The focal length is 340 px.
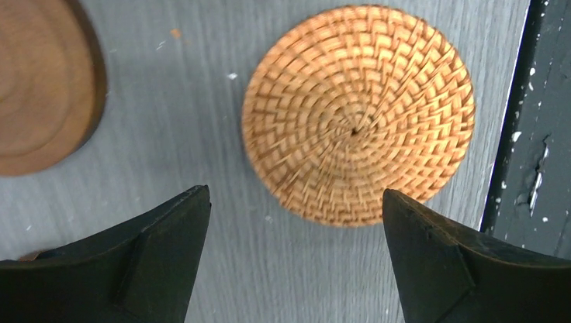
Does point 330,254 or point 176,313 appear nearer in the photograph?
point 176,313

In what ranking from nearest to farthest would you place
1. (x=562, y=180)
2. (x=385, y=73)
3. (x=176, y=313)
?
(x=176, y=313)
(x=385, y=73)
(x=562, y=180)

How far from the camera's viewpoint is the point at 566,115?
151 millimetres

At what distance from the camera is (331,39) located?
5.43 inches

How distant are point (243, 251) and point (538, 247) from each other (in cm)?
16.8

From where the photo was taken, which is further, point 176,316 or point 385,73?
point 385,73

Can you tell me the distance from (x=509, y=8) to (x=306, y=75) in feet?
0.295

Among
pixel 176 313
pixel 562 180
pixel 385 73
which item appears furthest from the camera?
pixel 562 180

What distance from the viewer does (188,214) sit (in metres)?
0.124

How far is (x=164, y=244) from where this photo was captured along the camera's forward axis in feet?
0.338

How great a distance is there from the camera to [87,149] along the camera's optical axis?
0.559 feet

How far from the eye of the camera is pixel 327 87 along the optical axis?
0.483 ft

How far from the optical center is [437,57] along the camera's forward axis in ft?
0.460

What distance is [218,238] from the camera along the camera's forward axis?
0.625 ft

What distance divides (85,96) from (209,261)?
10.8cm

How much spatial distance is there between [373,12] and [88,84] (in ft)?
0.409

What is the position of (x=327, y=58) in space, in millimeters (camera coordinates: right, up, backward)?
(18, 44, -142)

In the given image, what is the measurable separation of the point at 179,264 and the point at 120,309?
0.120 feet

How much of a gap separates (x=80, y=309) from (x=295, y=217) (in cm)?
12.5

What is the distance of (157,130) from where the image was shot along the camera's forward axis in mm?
165

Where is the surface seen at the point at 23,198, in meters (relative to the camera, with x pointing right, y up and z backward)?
(-0.140, -0.020, -0.184)

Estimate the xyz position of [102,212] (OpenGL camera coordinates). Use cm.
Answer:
(-9.9, -2.8, -18.6)

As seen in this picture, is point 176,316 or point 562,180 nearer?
point 176,316
